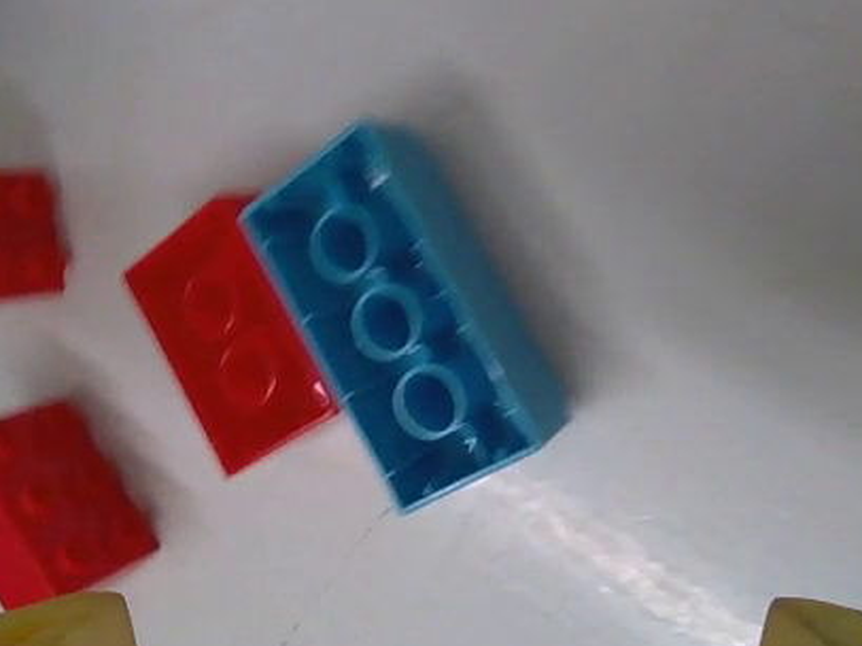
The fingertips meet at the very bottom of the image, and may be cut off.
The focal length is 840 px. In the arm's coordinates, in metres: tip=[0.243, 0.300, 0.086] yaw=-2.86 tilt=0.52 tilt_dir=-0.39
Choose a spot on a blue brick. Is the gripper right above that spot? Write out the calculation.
Blue brick: pixel (404, 317)
Going straight down, the gripper lands at: (600, 463)
Error right in the picture ≈ -0.032 m
Error up in the picture ≈ 0.029 m
Picture right, in the arm's axes = (cos(yaw), sin(yaw)) = (cos(-2.86), sin(-2.86)) = (-0.961, -0.278)
Picture up, in the arm's axes = (-sin(yaw), cos(yaw)) = (0.278, -0.961)
Move = error right × picture right + error up × picture up = -0.032 × (-0.961, -0.278) + 0.029 × (0.278, -0.961) = (0.039, -0.019) m
Target = tip + move = (0.243, 0.300) + (0.039, -0.019) = (0.282, 0.281) m
Length of the move = √(0.039² + (-0.019)²) = 0.043 m
Lined up (within 0.02 m)? 0.043 ≥ 0.02, so no
